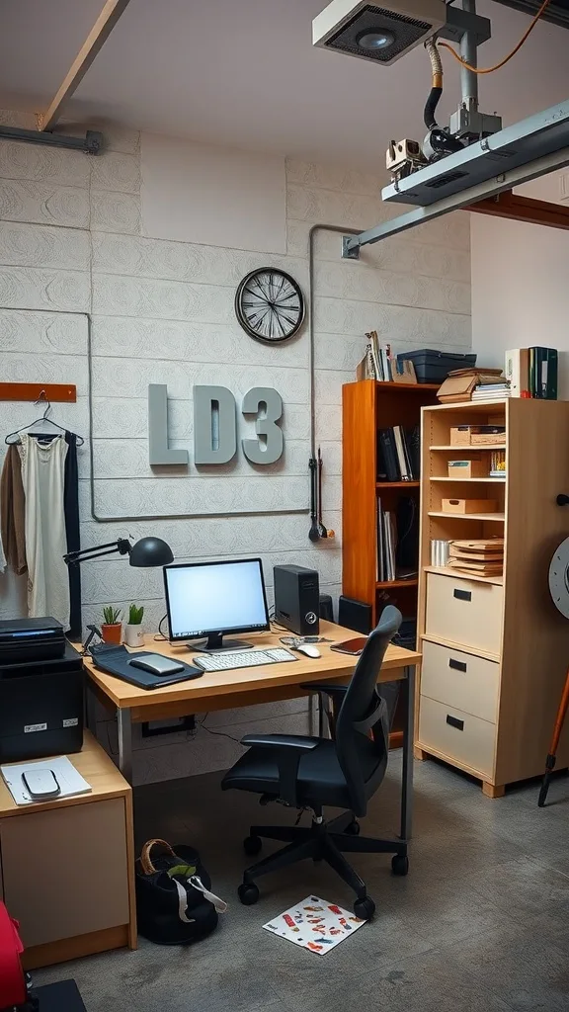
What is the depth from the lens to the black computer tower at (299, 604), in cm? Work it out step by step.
Edges: (295, 565), (296, 634)
True size across the line of sight ≈ 31.4 cm
Size in pixels = √((296 − 295)² + (634 − 565)²) = 69 px
Focal length ≈ 800 px
Depth = focal length × true size / size in pixels = 800 × 31.4 / 69 = 364.1 cm
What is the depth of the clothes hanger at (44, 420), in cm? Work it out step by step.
Edges: (0, 401), (76, 401)
True size across the line of sight ≈ 34.2 cm
Size in pixels = 76 − 0 = 76 px
Depth = focal length × true size / size in pixels = 800 × 34.2 / 76 = 360.0 cm
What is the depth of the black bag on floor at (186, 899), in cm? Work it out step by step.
Edges: (162, 839), (162, 945)
True size across the line of sight ≈ 34.1 cm
Size in pixels = 945 − 839 = 106 px
Depth = focal length × true size / size in pixels = 800 × 34.1 / 106 = 257.4 cm
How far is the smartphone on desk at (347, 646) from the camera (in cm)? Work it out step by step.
Edges: (330, 649), (368, 638)
True size across the line of sight ≈ 16.4 cm
Size in pixels = √((368 − 330)² + (649 − 638)²) = 40 px
Depth = focal length × true size / size in pixels = 800 × 16.4 / 40 = 328.0 cm
